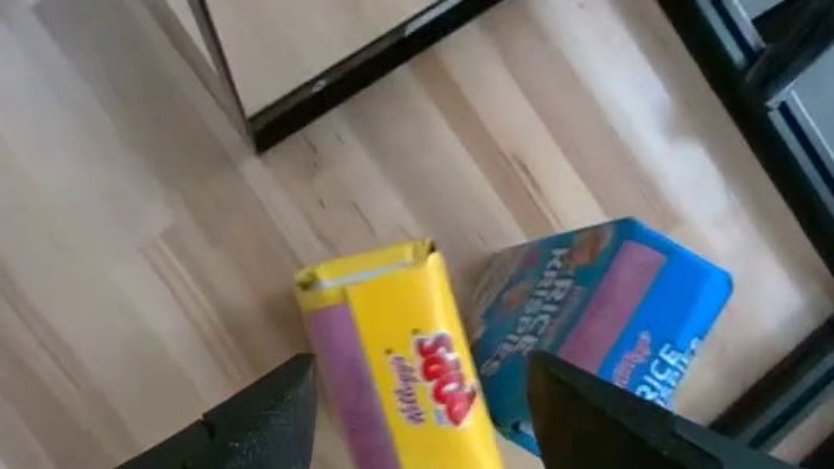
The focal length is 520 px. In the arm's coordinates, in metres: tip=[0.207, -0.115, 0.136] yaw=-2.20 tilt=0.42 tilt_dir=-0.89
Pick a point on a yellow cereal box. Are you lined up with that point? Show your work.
Yellow cereal box: pixel (401, 401)
Going straight down, the gripper lands at: (403, 357)
Error right in the picture ≈ 0.000 m
Error up in the picture ≈ -0.014 m
Picture right, in the arm's axes = (cos(yaw), sin(yaw)) = (cos(-2.20), sin(-2.20)) = (-0.589, -0.808)
Picture up, in the arm's axes = (-sin(yaw), cos(yaw)) = (0.808, -0.589)
Move = error right × picture right + error up × picture up = 0.000 × (-0.589, -0.808) + (-0.014) × (0.808, -0.589) = (-0.011, 0.008) m
Target = tip + move = (0.207, -0.115) + (-0.011, 0.008) = (0.196, -0.107) m
Length of the move = √((-0.011)² + 0.008²) = 0.014 m
Lined up (within 0.02 m)? 0.014 < 0.02, so yes
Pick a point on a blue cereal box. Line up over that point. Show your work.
Blue cereal box: pixel (607, 322)
Going straight down, the gripper lands at: (403, 357)
Error right in the picture ≈ 0.055 m
Error up in the picture ≈ 0.009 m
Picture right, in the arm's axes = (cos(yaw), sin(yaw)) = (cos(-2.20), sin(-2.20)) = (-0.589, -0.808)
Picture up, in the arm's axes = (-sin(yaw), cos(yaw)) = (0.808, -0.589)
Move = error right × picture right + error up × picture up = 0.055 × (-0.589, -0.808) + 0.009 × (0.808, -0.589) = (-0.025, -0.050) m
Target = tip + move = (0.207, -0.115) + (-0.025, -0.050) = (0.182, -0.165) m
Length of the move = √((-0.025)² + (-0.050)²) = 0.056 m
Lined up before the move (within 0.02 m)? 0.056 ≥ 0.02, so no
